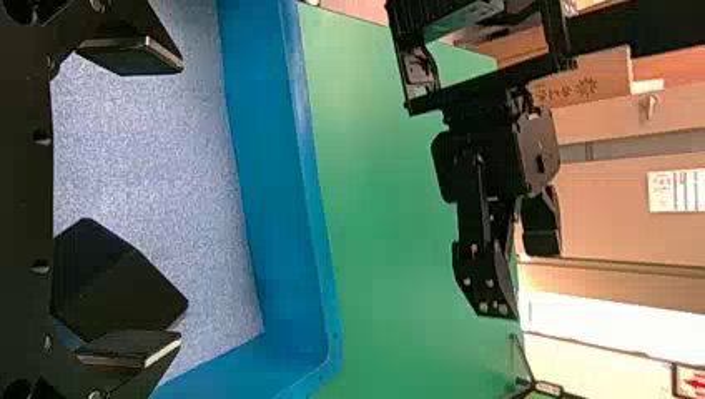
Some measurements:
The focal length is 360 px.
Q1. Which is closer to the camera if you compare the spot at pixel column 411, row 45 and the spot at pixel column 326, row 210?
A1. The spot at pixel column 411, row 45.

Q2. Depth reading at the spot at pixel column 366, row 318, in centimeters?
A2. 50.2 cm.

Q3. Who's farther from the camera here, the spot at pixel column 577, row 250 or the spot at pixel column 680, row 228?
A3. The spot at pixel column 577, row 250.

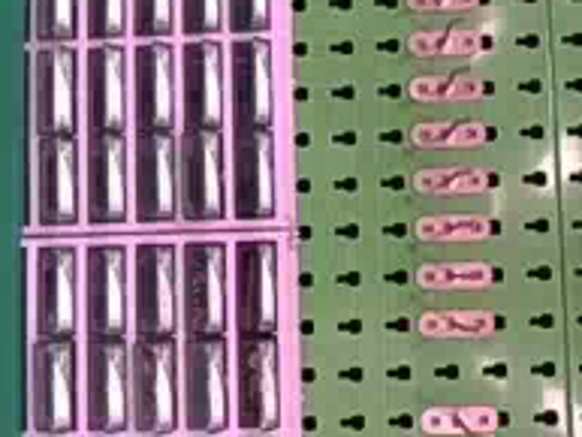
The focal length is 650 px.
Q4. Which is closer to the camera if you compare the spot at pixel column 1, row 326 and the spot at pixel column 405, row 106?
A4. The spot at pixel column 1, row 326.

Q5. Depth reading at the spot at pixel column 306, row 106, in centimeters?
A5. 70.1 cm.

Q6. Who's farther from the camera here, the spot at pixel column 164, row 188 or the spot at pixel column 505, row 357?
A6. The spot at pixel column 505, row 357.

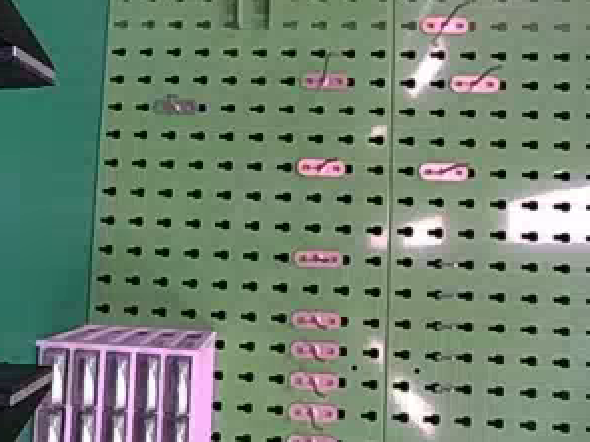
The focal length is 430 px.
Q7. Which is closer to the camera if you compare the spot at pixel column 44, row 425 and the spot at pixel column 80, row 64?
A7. The spot at pixel column 44, row 425.

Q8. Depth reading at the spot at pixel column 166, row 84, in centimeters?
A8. 71.9 cm.

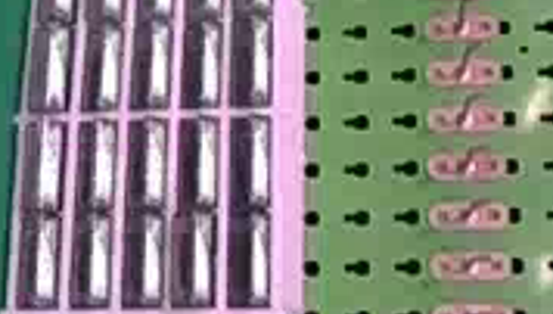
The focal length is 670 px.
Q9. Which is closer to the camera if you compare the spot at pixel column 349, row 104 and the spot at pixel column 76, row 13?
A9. The spot at pixel column 76, row 13.

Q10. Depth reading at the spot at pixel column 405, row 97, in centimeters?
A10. 68.9 cm.

